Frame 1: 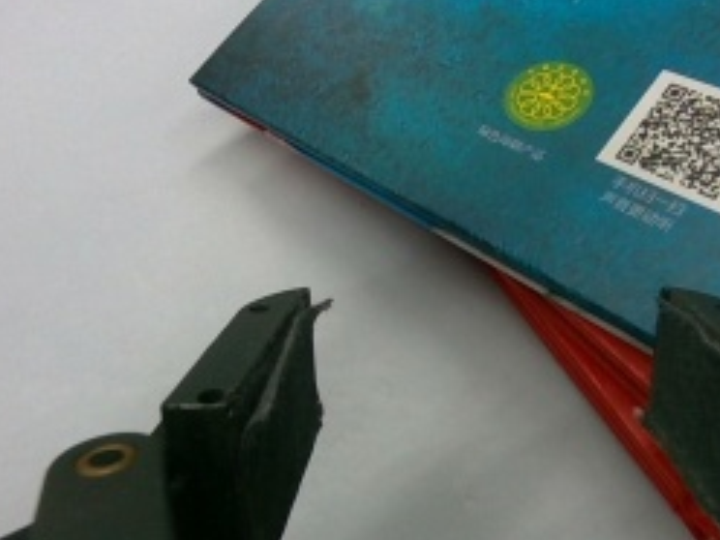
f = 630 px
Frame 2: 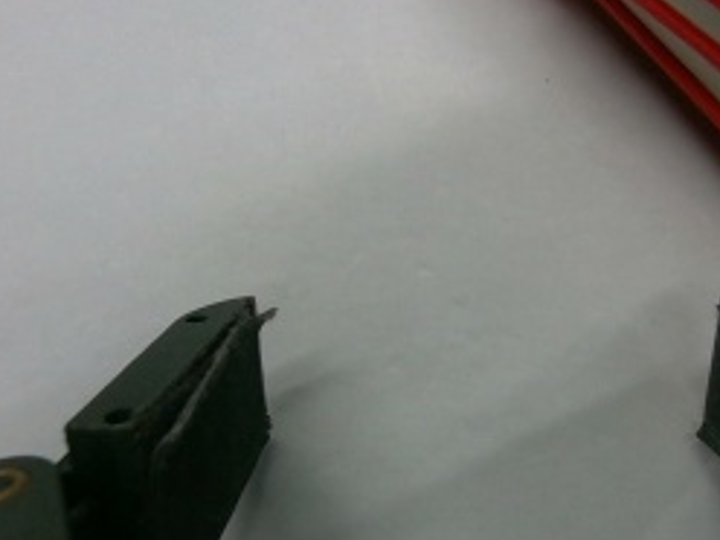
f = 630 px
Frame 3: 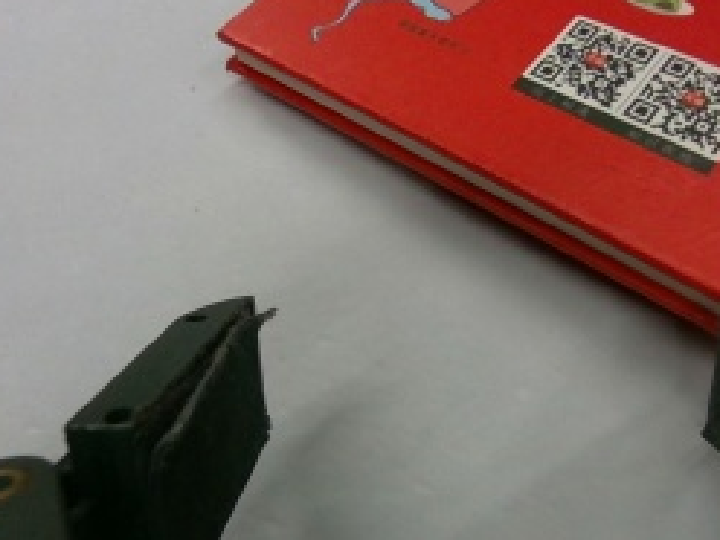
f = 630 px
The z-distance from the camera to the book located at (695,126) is 108 mm.
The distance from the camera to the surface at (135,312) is 138 mm.
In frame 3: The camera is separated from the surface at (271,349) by 128 mm.
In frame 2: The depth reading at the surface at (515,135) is 134 mm.
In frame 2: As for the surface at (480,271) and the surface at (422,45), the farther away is the surface at (422,45).
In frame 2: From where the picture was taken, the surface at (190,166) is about 137 mm away.
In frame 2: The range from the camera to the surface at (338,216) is 128 mm.
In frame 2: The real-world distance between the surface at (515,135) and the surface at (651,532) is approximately 83 mm.
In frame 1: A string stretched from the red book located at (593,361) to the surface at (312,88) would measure 105 mm.
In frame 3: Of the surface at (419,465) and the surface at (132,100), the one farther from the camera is the surface at (132,100).
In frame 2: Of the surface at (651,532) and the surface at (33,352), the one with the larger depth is the surface at (33,352).
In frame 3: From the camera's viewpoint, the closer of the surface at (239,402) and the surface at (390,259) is the surface at (239,402).
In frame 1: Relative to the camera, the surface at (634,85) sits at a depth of 138 mm.
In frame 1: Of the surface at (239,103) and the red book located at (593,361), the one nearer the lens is the red book located at (593,361).
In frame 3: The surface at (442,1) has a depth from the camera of 150 mm.
